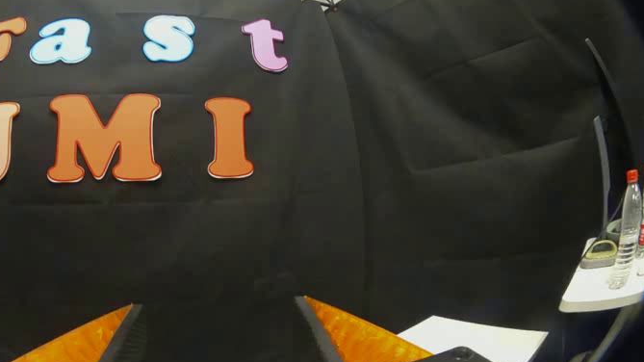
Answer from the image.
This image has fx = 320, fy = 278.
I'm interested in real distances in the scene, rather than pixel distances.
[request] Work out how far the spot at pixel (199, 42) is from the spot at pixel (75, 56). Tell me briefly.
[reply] roughly 52.6 centimetres
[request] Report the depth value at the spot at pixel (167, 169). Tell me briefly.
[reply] About 100.6 centimetres from the camera.
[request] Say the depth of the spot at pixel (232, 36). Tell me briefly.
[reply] Maybe 124.0 centimetres.
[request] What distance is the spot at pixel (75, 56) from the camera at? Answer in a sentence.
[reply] It's roughly 83.4 centimetres from the lens.
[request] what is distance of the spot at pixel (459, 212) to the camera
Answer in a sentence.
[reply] It's 109.8 centimetres away.
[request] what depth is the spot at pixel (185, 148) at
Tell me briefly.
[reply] Around 104.5 centimetres.
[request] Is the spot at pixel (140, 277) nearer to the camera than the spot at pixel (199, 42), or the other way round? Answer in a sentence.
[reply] The spot at pixel (140, 277) is closest.
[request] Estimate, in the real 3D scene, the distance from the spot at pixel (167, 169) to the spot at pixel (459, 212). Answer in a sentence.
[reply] That's roughly 107.7 centimetres.
